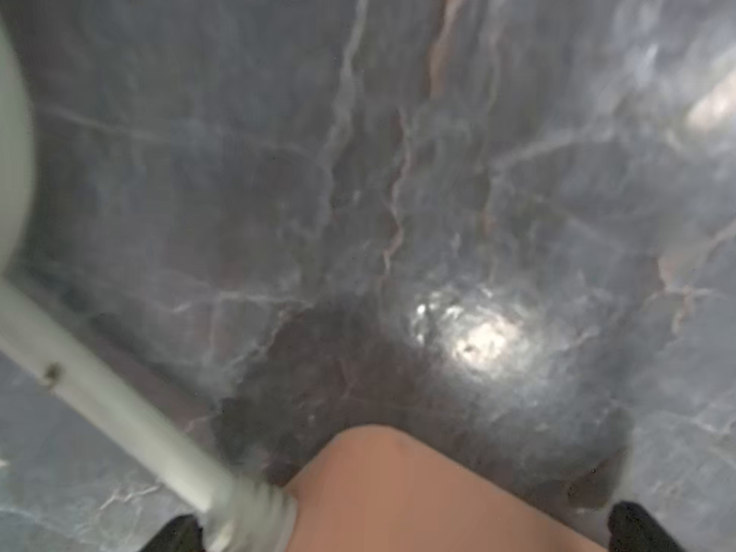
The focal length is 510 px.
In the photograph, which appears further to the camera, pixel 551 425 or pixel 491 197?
pixel 551 425

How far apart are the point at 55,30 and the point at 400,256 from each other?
0.166 ft

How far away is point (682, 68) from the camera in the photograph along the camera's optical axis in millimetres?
58

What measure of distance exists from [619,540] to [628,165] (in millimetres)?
56

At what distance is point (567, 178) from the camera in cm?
6.7

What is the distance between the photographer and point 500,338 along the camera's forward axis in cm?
8.2

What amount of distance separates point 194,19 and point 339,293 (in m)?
0.039

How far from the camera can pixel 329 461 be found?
0.089m

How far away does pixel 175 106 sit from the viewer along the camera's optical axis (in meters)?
0.068

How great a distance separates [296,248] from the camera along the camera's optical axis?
7.7cm

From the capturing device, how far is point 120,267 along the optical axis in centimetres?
8.2

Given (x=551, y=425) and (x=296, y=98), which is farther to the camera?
(x=551, y=425)

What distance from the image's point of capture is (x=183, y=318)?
0.282ft

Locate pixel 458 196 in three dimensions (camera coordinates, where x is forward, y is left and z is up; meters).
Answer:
(0.070, -0.013, 0.010)

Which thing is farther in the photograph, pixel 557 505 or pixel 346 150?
pixel 557 505

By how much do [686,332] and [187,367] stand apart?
83 millimetres

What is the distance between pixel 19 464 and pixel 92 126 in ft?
0.254

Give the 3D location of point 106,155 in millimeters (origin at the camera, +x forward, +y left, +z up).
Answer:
(72, 35, 15)

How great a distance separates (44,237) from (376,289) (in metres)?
0.050

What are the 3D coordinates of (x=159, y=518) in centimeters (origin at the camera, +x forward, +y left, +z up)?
(11.7, 4.6, -5.0)

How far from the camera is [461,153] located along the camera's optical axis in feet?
0.219
